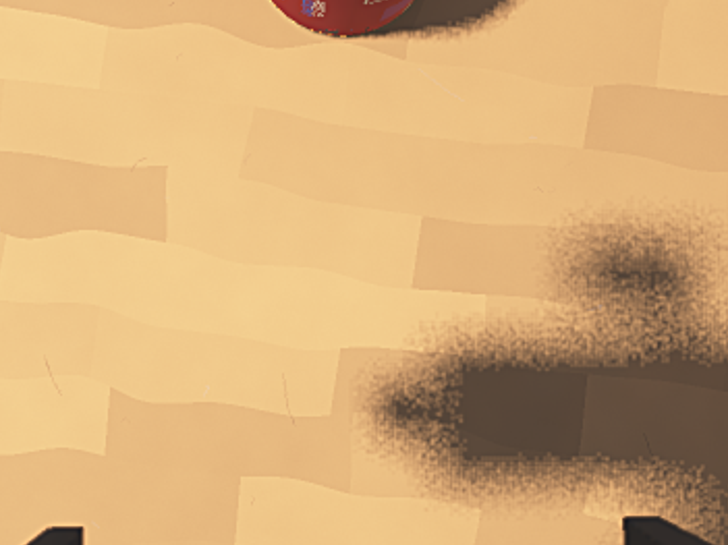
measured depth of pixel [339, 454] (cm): 34.0
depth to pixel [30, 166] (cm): 32.2
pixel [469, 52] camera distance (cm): 34.2
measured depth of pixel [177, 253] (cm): 33.0
